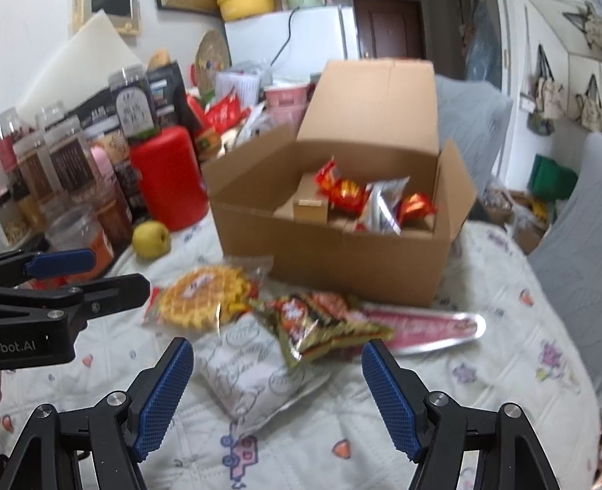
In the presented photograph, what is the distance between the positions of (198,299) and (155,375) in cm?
15.2

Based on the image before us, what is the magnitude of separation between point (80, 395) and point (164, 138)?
342mm

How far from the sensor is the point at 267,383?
6.83 inches

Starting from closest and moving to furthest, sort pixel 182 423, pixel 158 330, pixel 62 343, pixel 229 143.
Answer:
pixel 62 343 → pixel 182 423 → pixel 158 330 → pixel 229 143

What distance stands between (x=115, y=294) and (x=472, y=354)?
0.27 meters

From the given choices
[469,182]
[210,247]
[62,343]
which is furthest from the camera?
[210,247]

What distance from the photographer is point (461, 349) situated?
8.16 inches

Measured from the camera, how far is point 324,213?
1.164 feet

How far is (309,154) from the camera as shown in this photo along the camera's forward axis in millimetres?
444

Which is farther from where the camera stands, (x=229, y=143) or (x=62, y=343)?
(x=229, y=143)

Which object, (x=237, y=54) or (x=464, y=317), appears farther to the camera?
(x=237, y=54)

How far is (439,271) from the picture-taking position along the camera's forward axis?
0.700ft

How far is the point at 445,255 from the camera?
0.666 feet

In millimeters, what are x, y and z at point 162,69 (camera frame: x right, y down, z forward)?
(-241, -326, 388)

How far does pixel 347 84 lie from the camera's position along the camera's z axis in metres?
0.46

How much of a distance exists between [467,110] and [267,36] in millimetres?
764

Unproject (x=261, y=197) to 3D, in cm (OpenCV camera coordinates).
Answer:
(-5.3, -6.5, 37.0)

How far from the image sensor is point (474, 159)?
55.0 cm

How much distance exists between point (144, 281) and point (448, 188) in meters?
0.28

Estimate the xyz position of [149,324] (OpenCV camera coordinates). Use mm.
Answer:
(-163, 84, 261)

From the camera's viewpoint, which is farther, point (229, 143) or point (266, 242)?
point (229, 143)

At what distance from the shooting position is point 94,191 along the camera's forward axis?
0.31m

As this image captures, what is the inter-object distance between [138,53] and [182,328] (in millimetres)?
763
